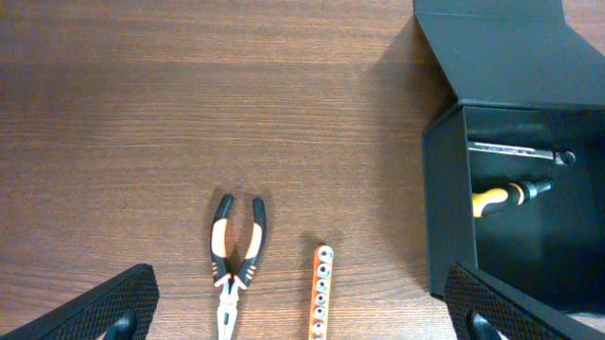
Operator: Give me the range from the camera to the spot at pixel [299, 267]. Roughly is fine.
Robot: 32 cm from the camera.
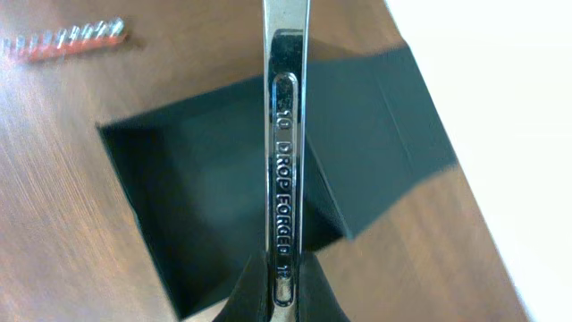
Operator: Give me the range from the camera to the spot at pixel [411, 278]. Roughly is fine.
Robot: 41 cm from the camera.
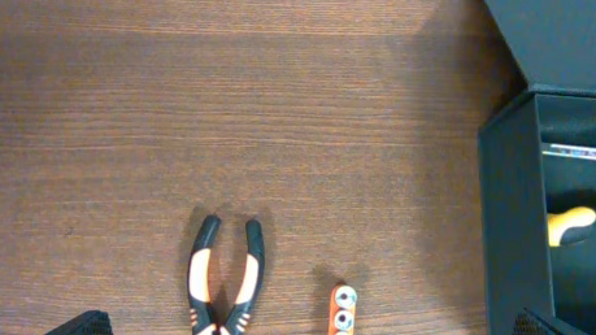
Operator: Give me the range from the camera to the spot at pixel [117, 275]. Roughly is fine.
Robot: 33 cm from the camera.
